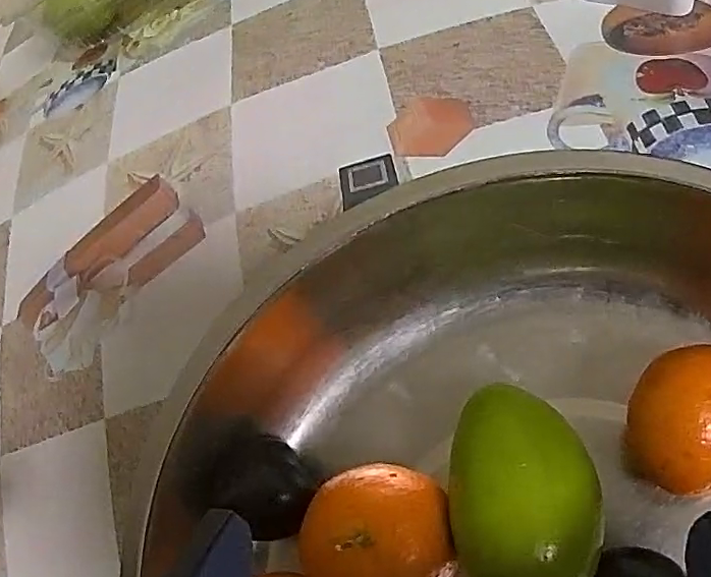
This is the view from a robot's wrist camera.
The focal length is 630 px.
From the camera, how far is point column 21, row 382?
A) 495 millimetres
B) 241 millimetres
B) 241 millimetres

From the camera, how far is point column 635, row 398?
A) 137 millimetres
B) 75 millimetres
A) 137 millimetres

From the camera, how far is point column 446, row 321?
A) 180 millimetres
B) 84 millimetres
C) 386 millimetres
A) 180 millimetres

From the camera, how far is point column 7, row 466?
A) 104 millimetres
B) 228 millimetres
B) 228 millimetres

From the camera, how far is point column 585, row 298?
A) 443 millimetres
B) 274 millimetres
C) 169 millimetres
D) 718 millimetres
C) 169 millimetres

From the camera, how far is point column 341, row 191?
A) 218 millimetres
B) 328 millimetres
A) 218 millimetres

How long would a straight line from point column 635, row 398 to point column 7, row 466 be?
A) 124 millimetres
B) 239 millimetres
B) 239 millimetres

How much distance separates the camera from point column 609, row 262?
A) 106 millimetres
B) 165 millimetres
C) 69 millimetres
B) 165 millimetres

